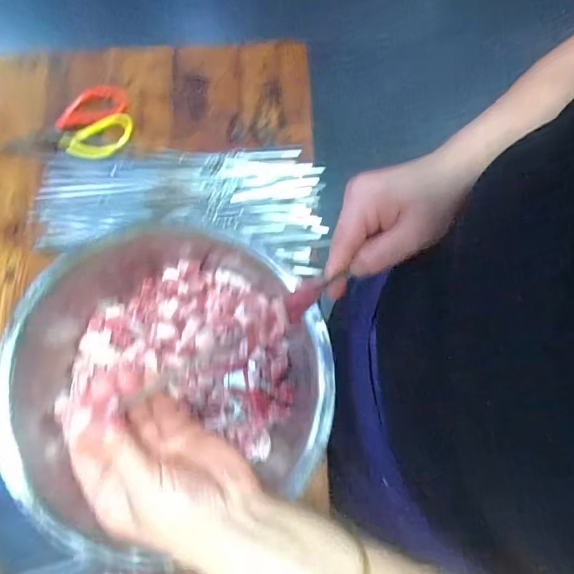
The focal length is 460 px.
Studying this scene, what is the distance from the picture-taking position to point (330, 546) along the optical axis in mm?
279

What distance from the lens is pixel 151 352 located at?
0.54 m

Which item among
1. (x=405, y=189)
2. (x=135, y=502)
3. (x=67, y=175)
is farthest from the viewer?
(x=67, y=175)

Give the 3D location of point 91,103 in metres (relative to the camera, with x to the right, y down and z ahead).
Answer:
(-0.269, -0.253, 0.622)

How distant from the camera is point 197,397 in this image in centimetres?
53.7

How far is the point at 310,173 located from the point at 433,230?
315mm

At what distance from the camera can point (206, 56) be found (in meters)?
0.64

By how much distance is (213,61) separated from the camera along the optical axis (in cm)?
64.5

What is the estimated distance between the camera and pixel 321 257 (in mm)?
589

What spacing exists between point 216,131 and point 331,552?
0.54m

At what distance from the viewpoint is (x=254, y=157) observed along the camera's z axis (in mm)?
618

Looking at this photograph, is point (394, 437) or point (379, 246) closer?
point (379, 246)

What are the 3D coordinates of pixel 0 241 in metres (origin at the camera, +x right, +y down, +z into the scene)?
(-0.377, -0.059, 0.592)

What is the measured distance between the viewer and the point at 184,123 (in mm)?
630

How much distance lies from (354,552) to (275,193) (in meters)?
0.43

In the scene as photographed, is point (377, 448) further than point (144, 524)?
Yes

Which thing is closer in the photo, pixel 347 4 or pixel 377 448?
pixel 377 448

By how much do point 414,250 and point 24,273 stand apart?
50.7 centimetres

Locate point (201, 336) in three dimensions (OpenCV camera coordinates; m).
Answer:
(-0.102, 0.059, 0.543)

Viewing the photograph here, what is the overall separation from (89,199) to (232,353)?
0.918 feet

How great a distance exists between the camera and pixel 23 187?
58.7cm

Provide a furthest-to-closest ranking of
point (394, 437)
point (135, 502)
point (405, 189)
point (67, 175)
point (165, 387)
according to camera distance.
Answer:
point (67, 175) → point (165, 387) → point (394, 437) → point (405, 189) → point (135, 502)

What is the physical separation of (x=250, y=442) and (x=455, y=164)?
369mm
